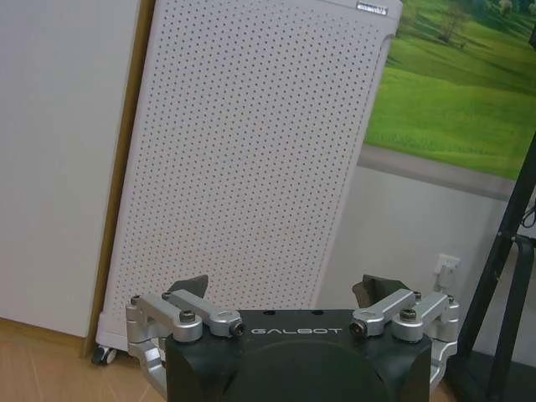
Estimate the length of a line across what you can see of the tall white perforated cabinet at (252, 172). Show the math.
Physical size: about 53.6 cm
Edge pixels: (131, 151), (348, 190)
Size in the image = sqrt((348 - 131)^2 + (190 - 151)^2) = 220 px
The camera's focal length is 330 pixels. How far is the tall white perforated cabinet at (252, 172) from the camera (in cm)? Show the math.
Distance from the camera = focal length * physical size / size in the image = 330 * 53.6 / 220 = 80.4 cm
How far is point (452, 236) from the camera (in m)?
1.281
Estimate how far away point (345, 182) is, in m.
0.790
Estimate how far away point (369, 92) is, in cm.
75.8
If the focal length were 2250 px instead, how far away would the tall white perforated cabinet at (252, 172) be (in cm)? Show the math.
Distance from the camera = focal length * physical size / size in the image = 2250 * 53.6 / 220 = 548.2 cm
